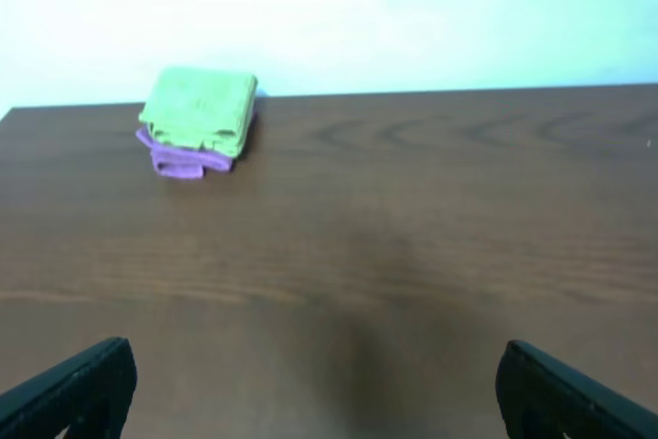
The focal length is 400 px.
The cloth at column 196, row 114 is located 446 mm from the end effector's fingertips.
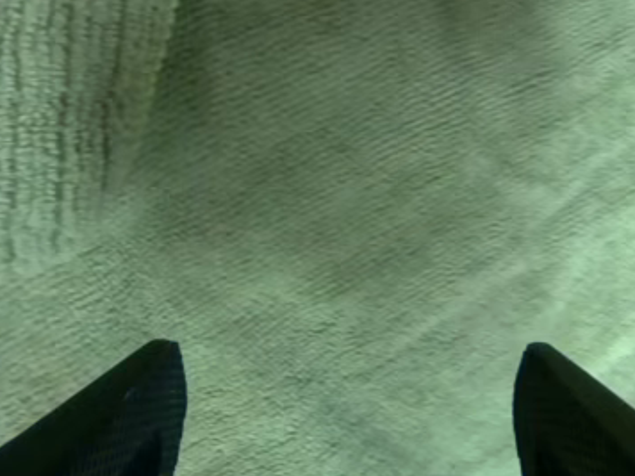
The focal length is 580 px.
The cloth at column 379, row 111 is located 79 mm from the end effector's fingertips.
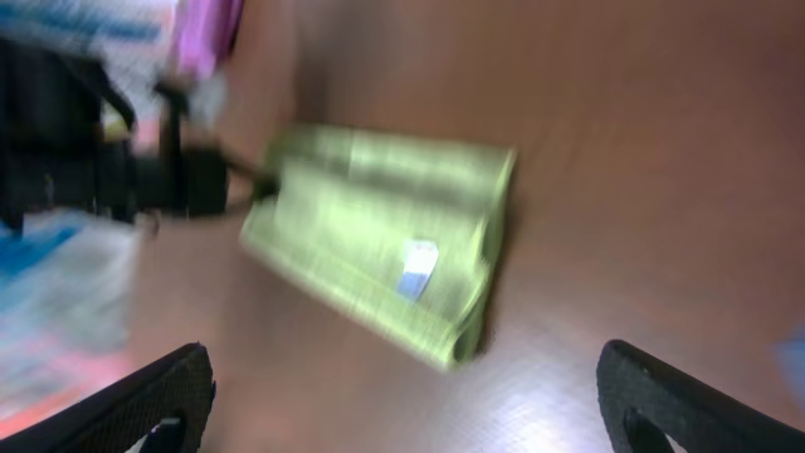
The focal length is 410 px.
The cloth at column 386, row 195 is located 200 mm from the end effector's fingertips.
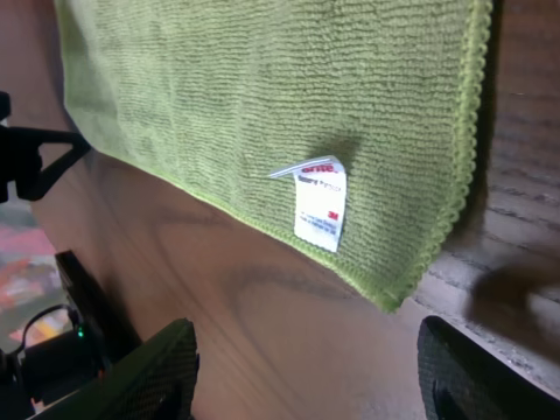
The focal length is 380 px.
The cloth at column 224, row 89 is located 104 mm from the end effector's fingertips.
